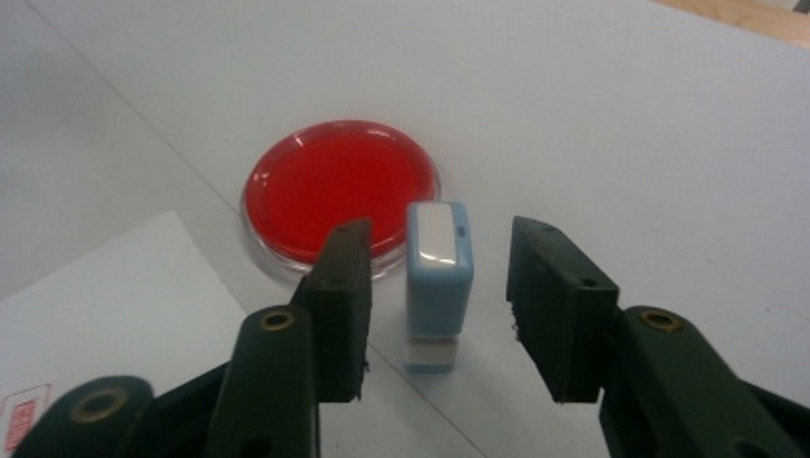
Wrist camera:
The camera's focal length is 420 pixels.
How much jaw opening does the small light-blue stamp require? Reply in plain English.
=> It's about 0.013 m across.
So how far away from us is the small light-blue stamp in this picture? Reply in plain English.
=> 0.086 m or so.
